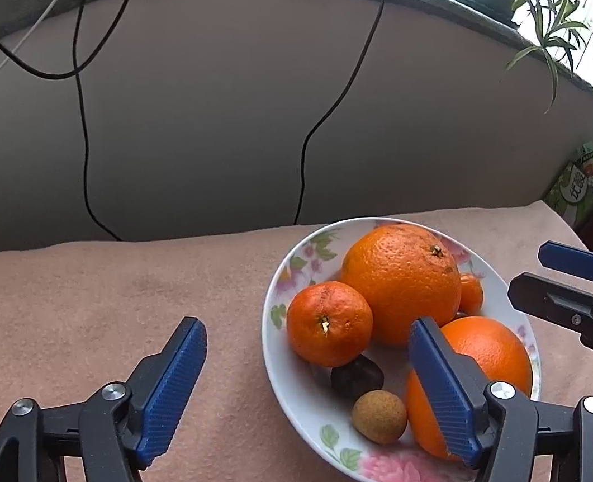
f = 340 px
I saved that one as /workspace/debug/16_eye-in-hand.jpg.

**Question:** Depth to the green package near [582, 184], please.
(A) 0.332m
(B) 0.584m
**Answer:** (B) 0.584m

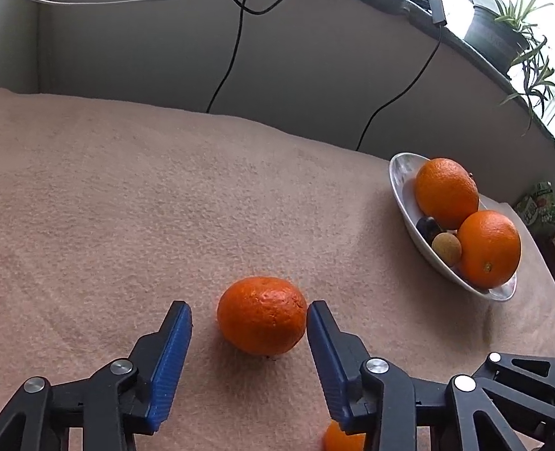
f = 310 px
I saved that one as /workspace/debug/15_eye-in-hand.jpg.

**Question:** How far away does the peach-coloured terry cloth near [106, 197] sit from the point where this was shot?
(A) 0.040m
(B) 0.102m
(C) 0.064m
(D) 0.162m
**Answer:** (D) 0.162m

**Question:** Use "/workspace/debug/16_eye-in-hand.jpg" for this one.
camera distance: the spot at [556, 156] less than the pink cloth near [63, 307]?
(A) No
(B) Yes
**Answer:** (A) No

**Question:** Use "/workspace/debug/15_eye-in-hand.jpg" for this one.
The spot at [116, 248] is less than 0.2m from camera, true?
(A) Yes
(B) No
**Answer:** (A) Yes

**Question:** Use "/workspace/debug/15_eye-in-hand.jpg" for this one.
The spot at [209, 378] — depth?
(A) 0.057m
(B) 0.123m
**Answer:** (B) 0.123m

